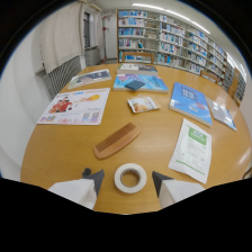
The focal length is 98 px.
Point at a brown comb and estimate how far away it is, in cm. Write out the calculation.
Location: (116, 141)
Endpoints: (96, 155), (137, 127)
Size in pixels = √((137 - 96)² + (155 - 127)²) = 50 px
Physical size ≈ 13.2 cm
Depth = focal length · physical size / size in pixels = 98 · 13.2 / 50 = 25.9 cm
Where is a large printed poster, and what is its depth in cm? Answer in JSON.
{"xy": [74, 106], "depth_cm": 35.2}
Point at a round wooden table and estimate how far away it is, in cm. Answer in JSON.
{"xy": [51, 152], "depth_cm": 22.1}
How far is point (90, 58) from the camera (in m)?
2.368
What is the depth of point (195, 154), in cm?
21.1
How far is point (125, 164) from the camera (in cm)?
19.8
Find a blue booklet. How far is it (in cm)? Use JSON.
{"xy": [190, 103], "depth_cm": 35.3}
